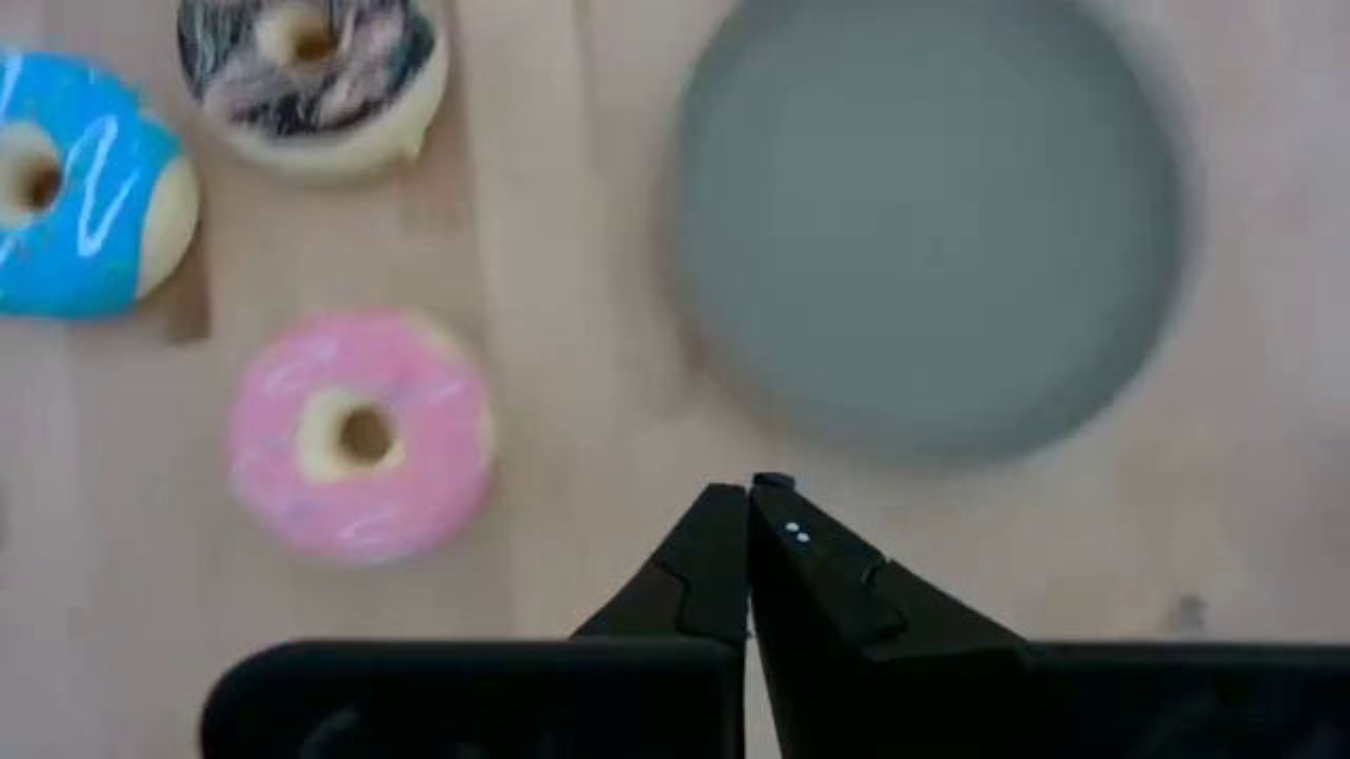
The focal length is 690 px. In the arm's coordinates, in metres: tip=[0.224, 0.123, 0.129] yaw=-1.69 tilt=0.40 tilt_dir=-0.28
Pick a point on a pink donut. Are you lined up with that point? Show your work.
Pink donut: at (363, 431)
Spot straight below the gripper: (682, 449)
Gap right in the picture ≈ -0.108 m
Gap up in the picture ≈ 0.007 m
Picture right, in the arm's axes = (cos(yaw), sin(yaw)) = (cos(-1.69), sin(-1.69)) = (-0.119, -0.993)
Picture up, in the arm's axes = (-sin(yaw), cos(yaw)) = (0.993, -0.119)
Move = gap right · picture right + gap up · picture up = -0.108 · (-0.119, -0.993) + 0.007 · (0.993, -0.119) = (0.020, 0.106) m
Goal = tip + move = (0.224, 0.123) + (0.020, 0.106) = (0.244, 0.229) m
Distance to move = √(0.020² + 0.106²) = 0.108 m
Lined up (within 0.02 m)? 0.108 ≥ 0.02, so no
